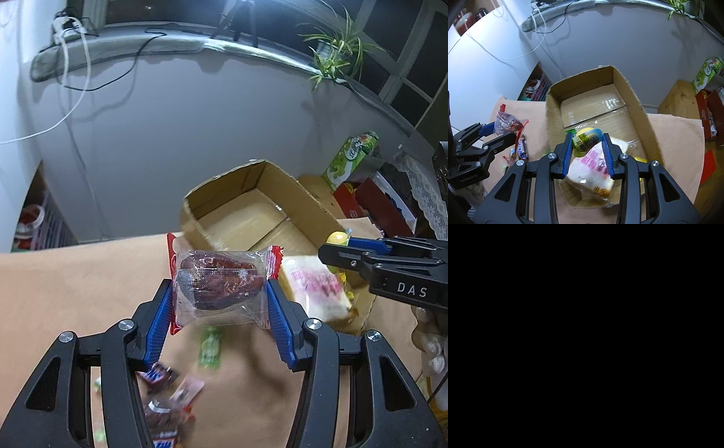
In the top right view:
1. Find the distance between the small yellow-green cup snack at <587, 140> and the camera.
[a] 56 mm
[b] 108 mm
b
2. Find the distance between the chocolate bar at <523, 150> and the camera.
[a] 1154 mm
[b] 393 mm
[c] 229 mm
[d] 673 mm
c
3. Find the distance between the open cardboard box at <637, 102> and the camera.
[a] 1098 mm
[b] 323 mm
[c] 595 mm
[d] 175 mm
d
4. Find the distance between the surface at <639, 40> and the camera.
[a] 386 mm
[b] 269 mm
a
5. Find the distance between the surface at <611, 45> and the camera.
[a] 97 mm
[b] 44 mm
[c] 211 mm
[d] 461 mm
d
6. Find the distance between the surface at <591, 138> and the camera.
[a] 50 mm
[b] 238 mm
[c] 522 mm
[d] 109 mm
d
